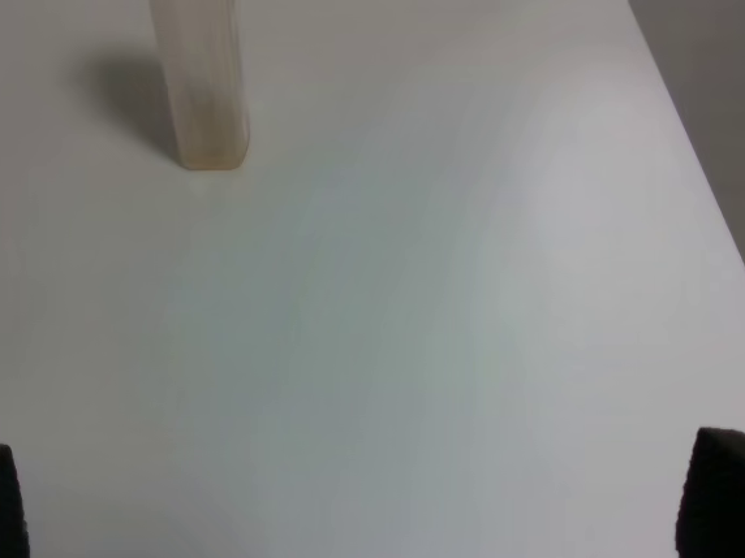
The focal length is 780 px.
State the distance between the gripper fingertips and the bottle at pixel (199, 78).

37.0 cm

